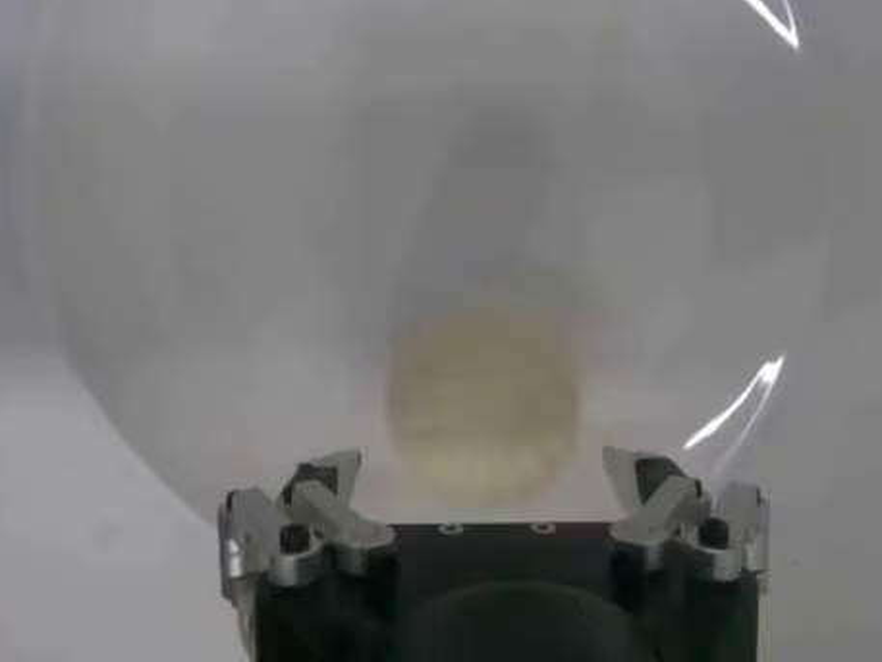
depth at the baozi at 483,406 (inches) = 11
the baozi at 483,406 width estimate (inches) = 3
